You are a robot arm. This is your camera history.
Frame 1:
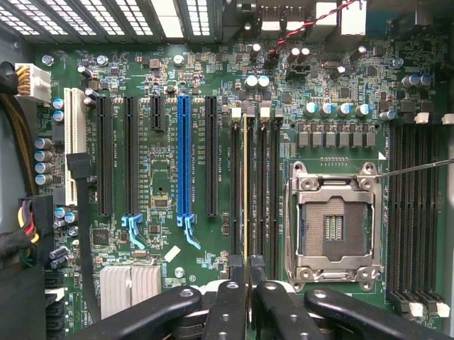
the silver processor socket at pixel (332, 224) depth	217 mm.
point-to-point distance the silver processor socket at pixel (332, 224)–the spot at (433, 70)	145 mm.
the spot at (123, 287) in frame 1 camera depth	209 mm.
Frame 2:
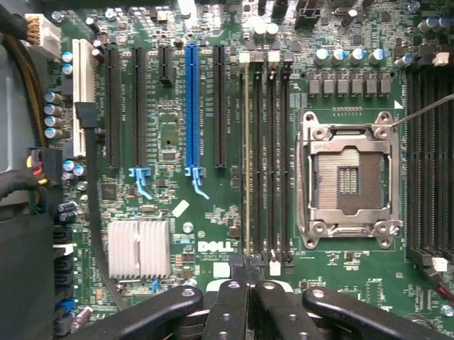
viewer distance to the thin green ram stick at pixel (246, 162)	178 mm.
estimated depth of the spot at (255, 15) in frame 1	201 mm.
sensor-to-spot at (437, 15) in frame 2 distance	207 mm.
